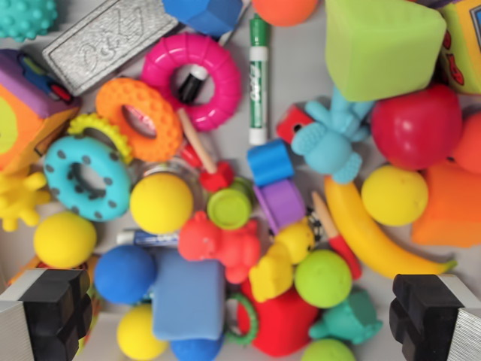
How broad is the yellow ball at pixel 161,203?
0.061 m.
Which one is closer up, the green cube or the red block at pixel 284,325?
The green cube.
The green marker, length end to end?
0.119 m.
